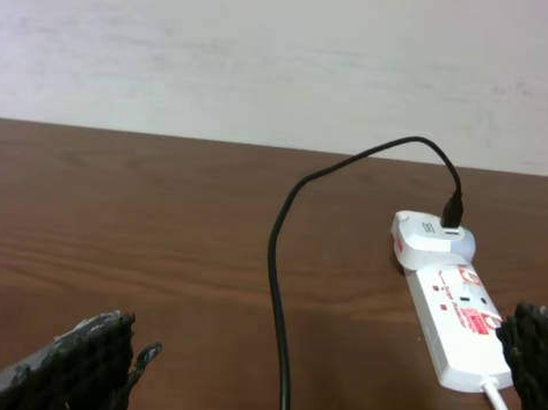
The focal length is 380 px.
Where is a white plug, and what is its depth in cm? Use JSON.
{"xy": [435, 249], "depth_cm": 34.2}
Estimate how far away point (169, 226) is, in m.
0.41
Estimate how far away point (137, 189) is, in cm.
46.1
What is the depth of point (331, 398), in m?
0.26
